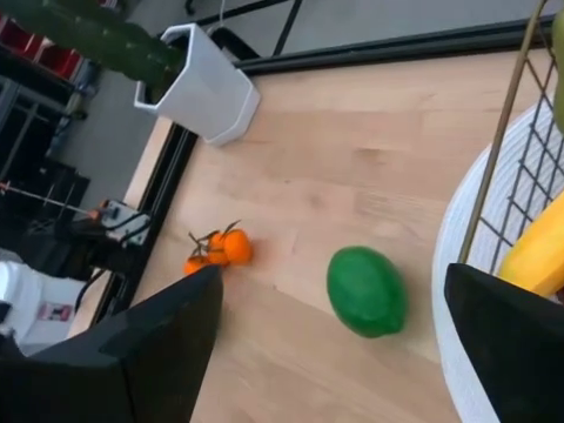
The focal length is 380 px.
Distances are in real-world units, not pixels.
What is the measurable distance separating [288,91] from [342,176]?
19.0cm

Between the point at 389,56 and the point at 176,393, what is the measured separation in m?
0.453

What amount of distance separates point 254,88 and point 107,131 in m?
3.225

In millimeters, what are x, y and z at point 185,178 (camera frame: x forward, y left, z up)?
(678, 170, 59)

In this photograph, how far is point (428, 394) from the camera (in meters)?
0.309

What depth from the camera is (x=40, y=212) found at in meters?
3.276

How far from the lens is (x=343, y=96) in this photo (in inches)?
19.08

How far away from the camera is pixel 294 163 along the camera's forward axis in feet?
1.656

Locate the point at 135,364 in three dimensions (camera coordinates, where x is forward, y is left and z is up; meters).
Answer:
(0.062, 0.024, -0.025)

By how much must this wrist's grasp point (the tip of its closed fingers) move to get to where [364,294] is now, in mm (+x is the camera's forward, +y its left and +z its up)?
(206, -55, -50)

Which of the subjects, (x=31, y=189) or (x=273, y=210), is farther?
(x=31, y=189)

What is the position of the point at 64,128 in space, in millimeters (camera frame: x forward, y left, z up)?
(4029, 2267, 863)

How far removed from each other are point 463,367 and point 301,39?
198.3 cm

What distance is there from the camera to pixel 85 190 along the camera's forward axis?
3.302m

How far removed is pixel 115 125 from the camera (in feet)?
10.911

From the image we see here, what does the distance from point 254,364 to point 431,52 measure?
40.4cm

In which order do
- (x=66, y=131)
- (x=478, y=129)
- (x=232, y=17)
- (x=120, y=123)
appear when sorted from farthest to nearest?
(x=66, y=131), (x=120, y=123), (x=232, y=17), (x=478, y=129)

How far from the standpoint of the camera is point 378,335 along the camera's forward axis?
316mm

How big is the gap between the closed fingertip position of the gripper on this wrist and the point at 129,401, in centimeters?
6.3

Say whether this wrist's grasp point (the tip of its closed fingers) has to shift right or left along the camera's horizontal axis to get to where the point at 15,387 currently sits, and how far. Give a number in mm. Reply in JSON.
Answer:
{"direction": "left", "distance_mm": 42}

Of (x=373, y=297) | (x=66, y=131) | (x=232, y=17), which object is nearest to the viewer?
(x=373, y=297)

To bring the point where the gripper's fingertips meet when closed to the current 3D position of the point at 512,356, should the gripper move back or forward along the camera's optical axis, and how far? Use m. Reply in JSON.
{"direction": "back", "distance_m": 0.033}

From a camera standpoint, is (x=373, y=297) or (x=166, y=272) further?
(x=166, y=272)

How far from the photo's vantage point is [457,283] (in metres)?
0.098

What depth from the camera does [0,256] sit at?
225.4 centimetres

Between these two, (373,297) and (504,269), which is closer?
(504,269)

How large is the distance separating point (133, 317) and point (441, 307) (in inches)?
12.05
